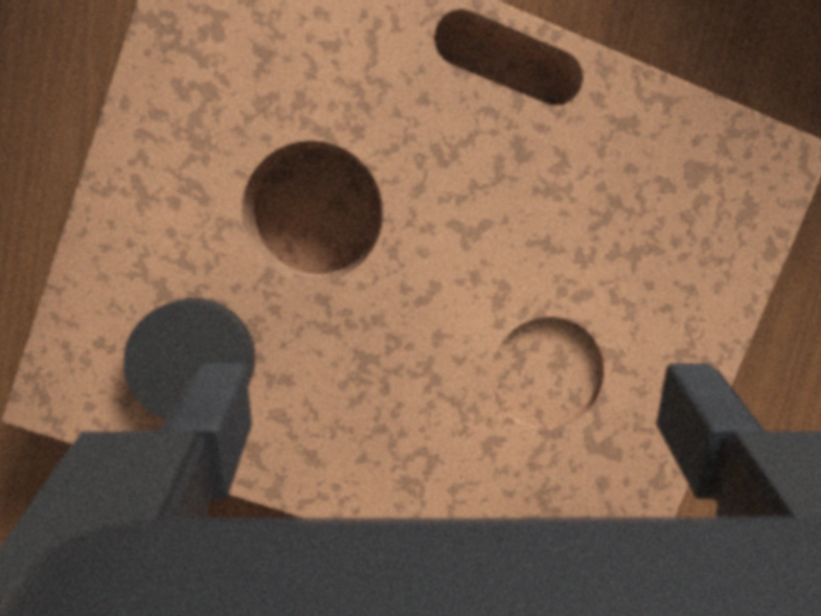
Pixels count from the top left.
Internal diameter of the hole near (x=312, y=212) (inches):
1.6
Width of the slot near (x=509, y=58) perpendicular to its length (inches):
0.6
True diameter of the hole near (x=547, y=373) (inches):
1.4
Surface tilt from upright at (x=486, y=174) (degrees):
90
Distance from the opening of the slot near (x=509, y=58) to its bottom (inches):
0.9
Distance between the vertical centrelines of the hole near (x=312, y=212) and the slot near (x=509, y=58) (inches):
2.8
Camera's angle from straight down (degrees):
9
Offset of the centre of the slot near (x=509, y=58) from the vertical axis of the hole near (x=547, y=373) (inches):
3.6
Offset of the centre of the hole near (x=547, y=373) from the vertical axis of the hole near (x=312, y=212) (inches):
3.3
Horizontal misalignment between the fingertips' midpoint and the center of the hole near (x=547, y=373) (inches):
1.5
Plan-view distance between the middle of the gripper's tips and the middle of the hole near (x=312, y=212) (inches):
1.9
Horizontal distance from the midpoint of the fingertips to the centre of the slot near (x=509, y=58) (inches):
3.3
